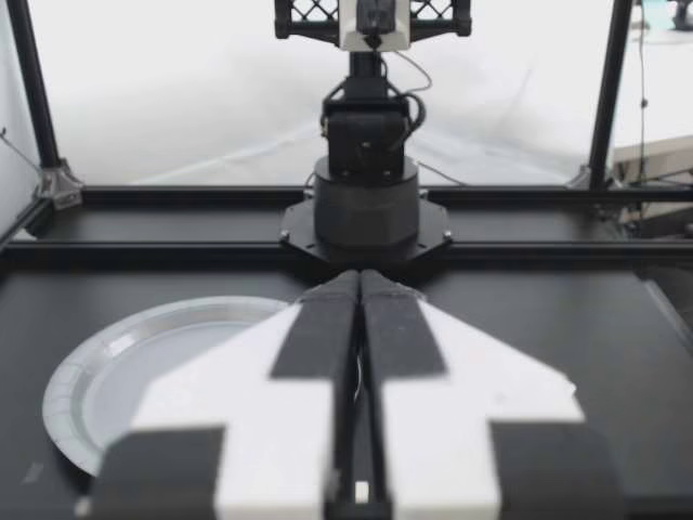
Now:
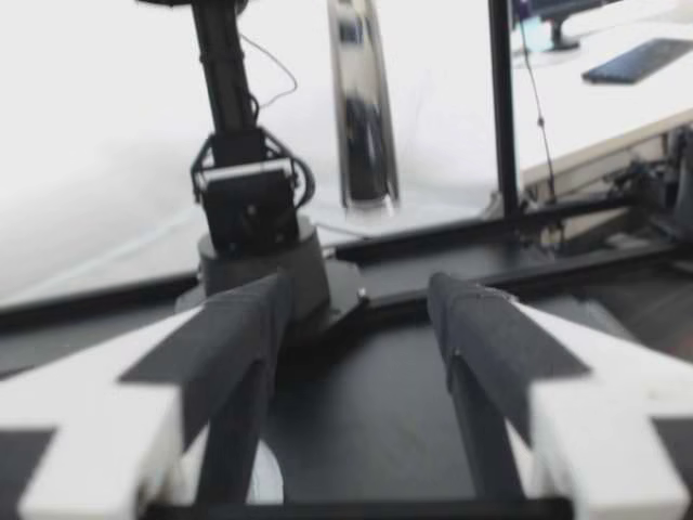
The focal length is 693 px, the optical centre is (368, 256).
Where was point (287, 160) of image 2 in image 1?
[407, 108]
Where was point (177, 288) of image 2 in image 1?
[285, 199]
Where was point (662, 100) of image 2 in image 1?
out of view
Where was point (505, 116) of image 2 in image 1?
[609, 97]
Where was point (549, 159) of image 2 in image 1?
[642, 143]
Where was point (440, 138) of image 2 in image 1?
[544, 104]
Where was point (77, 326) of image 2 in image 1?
[198, 215]
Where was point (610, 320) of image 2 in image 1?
[663, 301]
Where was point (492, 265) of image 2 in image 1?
[566, 232]
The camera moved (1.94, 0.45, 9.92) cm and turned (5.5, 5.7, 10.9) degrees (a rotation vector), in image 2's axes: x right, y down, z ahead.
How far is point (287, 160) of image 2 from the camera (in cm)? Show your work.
Same point in image 1: (407, 108)
Lens distortion: small
With the camera's turn undone = (407, 108) rotated by (-5.5, -5.7, -10.9) degrees = (316, 178)
Parallax in x = 316 - 287 = 29 px
Pixels from centre = 316 - 368 = -52 px
Depth = (focal length * move right - pixels from centre * move ahead) / parallax = (693 * 1.94 - (-52) * 9.92) / 29 = (1344.42 - (-515.84)) / 29 = 1860.26 / 29 = 64.1 cm
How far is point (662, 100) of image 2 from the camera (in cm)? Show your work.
Same point in image 1: out of view, so can't triangulate
Estimated depth ≈ 128.9 cm
